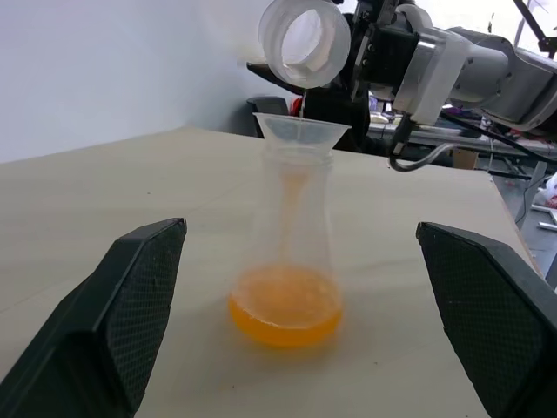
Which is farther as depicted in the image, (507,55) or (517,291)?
(507,55)

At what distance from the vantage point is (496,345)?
0.07 m

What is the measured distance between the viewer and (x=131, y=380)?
0.215 ft

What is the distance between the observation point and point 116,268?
6.6 centimetres

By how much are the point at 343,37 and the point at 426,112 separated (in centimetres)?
8.1

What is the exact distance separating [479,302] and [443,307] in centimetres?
1.6

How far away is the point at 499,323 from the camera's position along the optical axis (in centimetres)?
6.6

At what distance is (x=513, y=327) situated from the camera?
0.06 metres

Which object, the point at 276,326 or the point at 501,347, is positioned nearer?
the point at 501,347

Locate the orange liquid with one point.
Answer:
(285, 305)

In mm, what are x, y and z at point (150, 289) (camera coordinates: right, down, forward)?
(-28, 17, 73)

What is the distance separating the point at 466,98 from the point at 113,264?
0.30 m

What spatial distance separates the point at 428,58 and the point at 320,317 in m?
0.20

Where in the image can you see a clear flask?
(287, 252)

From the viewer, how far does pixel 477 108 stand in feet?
0.95

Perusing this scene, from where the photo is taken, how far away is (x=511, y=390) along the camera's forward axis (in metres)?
0.06

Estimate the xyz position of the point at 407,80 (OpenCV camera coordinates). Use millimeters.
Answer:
(92, -93, 245)

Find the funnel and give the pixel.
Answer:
(301, 131)

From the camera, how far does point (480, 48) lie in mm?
260
